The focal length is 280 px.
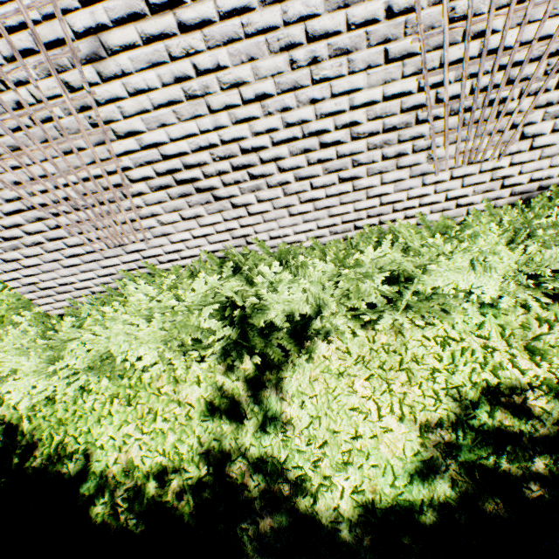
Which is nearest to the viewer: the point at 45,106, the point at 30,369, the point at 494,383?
the point at 45,106

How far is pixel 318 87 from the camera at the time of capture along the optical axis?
2018 millimetres

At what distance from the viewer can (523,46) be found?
1.92 m

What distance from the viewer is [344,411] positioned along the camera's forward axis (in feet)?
8.66

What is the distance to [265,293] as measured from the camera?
2.50 metres

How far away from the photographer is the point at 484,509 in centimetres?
237

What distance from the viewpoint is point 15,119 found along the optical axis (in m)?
2.02

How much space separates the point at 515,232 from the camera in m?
2.53

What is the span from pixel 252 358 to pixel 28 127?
2.59 metres

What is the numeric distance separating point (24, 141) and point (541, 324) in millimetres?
4677

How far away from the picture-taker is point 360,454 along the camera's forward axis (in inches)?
104

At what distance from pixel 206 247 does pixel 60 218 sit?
136 centimetres

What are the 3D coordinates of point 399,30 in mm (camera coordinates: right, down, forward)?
(780, -1620, 1815)

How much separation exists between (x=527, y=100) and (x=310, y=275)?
2159 mm

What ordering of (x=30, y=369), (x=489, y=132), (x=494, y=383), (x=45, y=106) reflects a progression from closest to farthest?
(x=45, y=106) < (x=489, y=132) < (x=494, y=383) < (x=30, y=369)

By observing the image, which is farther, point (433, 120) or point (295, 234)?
point (295, 234)

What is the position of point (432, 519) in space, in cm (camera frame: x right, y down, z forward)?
(134, 209, 244)

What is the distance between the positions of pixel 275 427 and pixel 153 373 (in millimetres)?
1323

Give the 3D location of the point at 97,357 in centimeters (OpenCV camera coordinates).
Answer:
(-191, 82, 292)

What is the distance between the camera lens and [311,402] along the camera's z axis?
2764 millimetres

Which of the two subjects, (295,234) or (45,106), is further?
(295,234)

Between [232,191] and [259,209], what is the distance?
0.31m

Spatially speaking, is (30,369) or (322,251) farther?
(30,369)
